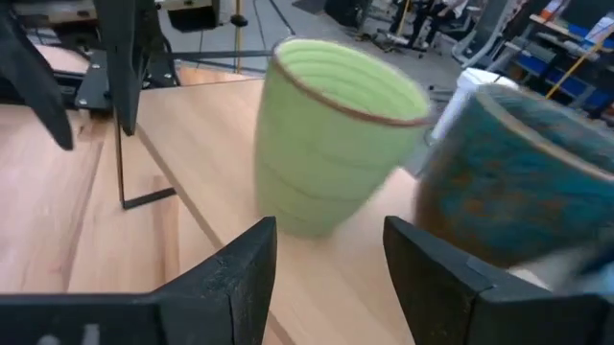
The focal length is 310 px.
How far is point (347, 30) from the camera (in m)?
4.350
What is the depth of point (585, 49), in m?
2.008
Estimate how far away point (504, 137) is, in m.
0.151
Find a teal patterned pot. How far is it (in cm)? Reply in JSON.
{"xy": [516, 188], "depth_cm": 15.3}
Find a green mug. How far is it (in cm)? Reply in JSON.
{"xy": [343, 120], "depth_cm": 13.5}
